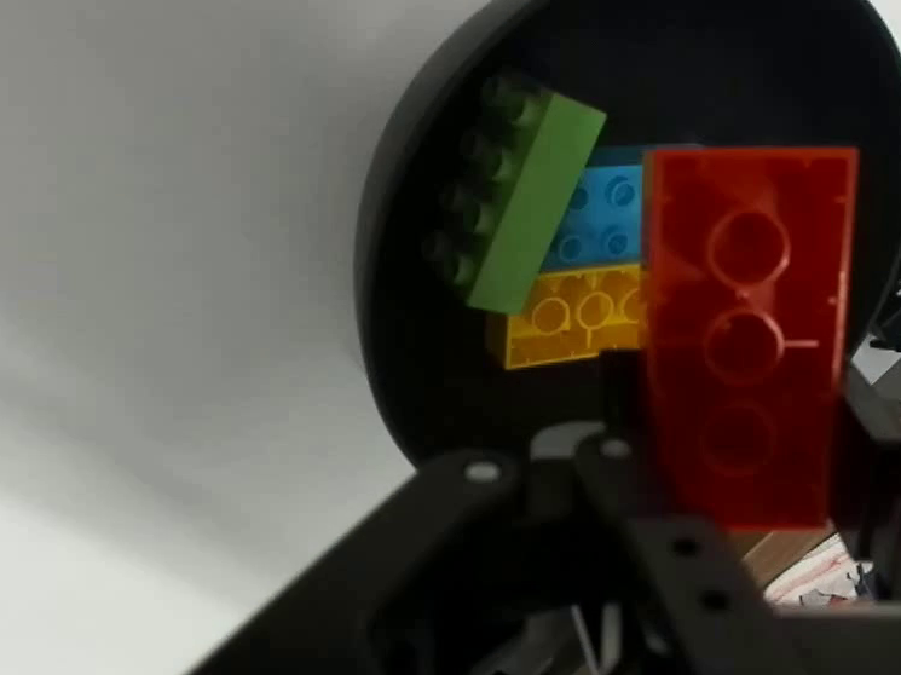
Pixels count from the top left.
In the camera's image, would moving the green block @ (530, 142) straight to the left head it toward the red block @ (750, 208)?
A) no
B) yes
A
Reading the photo right to left like a line of Arabic text, do you come to the blue block @ (600, 226) before or after the photo's centre?
A) after
B) before
B
To shift a digital zoom from framing the yellow block @ (578, 319) to framing the red block @ (750, 208), which horizontal direction must the view pan in the image, left or right?
A) right
B) left
A
Turn this picture through a full turn: is the blue block @ (600, 226) then on the left or right of it?
A) left
B) right
B
First claim: the yellow block @ (578, 319) is nearer the camera than the red block @ (750, 208). Second claim: the red block @ (750, 208) is nearer the camera than the yellow block @ (578, 319). Which is false, the second claim or the first claim?
A) the second claim
B) the first claim
B
